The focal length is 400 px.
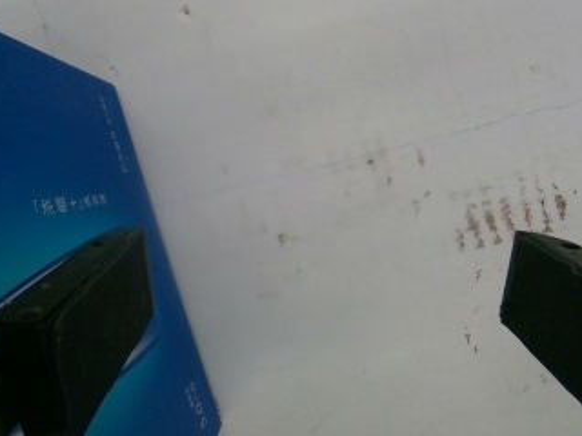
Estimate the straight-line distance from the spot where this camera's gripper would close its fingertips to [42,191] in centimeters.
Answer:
11.7

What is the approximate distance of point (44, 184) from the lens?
15.8cm

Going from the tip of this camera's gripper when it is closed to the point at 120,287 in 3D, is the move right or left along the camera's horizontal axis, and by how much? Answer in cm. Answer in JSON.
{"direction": "left", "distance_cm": 4.3}

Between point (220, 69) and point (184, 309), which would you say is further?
point (184, 309)

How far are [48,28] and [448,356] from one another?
0.344 metres

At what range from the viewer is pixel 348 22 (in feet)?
0.797

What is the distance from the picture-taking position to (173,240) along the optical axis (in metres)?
0.267

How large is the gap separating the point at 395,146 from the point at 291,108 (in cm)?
7.0

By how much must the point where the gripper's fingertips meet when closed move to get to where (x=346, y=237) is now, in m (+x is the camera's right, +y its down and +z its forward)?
(0.028, 0.005, 0.148)

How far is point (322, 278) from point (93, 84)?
0.185 meters

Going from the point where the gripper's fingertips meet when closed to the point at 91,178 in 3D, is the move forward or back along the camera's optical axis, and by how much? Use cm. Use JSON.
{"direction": "forward", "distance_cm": 8.2}

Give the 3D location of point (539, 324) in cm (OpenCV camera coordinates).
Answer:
(5.3, 2.3, 8.4)

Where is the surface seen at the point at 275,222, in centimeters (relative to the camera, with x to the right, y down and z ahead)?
(-1.0, 0.3, 26.2)

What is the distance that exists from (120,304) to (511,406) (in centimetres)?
29.3

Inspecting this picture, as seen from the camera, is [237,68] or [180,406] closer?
[180,406]

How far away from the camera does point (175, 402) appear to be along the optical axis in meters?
0.223

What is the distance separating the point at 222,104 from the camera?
0.830ft

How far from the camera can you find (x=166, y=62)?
25.1cm

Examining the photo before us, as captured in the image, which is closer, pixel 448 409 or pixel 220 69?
pixel 220 69

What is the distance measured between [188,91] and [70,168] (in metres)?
0.100

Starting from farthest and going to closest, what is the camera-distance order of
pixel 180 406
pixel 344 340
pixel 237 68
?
pixel 344 340 → pixel 237 68 → pixel 180 406

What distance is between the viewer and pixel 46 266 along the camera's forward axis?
0.147 m

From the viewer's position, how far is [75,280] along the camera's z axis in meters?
0.069

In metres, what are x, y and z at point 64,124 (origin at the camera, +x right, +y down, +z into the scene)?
(-0.107, -0.044, 0.184)

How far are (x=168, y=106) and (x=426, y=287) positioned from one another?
208 millimetres

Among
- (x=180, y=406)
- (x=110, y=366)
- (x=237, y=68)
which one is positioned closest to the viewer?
(x=110, y=366)

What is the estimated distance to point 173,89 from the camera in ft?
0.830
